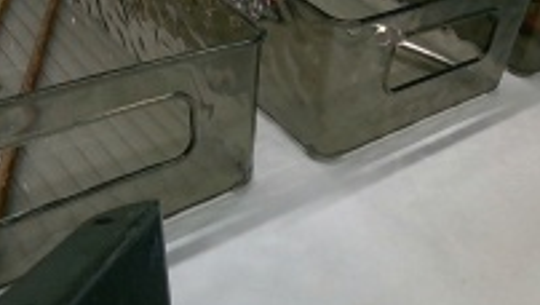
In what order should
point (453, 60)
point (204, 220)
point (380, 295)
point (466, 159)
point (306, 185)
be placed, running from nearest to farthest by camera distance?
1. point (380, 295)
2. point (204, 220)
3. point (306, 185)
4. point (466, 159)
5. point (453, 60)

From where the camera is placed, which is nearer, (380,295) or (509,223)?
(380,295)

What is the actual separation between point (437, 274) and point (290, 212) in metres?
0.07

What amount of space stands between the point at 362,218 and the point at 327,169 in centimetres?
3.6

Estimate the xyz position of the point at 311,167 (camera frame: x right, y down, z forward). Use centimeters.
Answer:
(2.2, 0.8, 28.9)

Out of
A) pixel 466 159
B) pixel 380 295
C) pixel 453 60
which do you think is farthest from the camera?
pixel 453 60

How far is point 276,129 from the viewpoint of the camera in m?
0.31

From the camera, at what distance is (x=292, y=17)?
0.26m

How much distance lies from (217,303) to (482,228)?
0.416ft

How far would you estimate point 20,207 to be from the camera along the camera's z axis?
25.3cm

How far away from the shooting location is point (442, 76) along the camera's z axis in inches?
12.11

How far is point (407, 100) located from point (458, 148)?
1.58 inches

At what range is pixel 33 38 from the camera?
36.4 centimetres

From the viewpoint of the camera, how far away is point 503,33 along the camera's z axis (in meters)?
0.32

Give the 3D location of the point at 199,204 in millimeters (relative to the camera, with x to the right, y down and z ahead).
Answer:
(-30, 23, 262)

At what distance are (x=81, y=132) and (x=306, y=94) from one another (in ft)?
0.36

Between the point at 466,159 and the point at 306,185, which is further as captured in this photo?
the point at 466,159

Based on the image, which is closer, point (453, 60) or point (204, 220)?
point (204, 220)

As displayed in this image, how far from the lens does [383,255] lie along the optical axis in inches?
9.63

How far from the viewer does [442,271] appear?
0.782ft

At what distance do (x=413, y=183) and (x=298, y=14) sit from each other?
3.87 inches

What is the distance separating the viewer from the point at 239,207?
26.4 centimetres

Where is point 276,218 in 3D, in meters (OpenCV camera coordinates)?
(0.004, 0.029, 0.260)
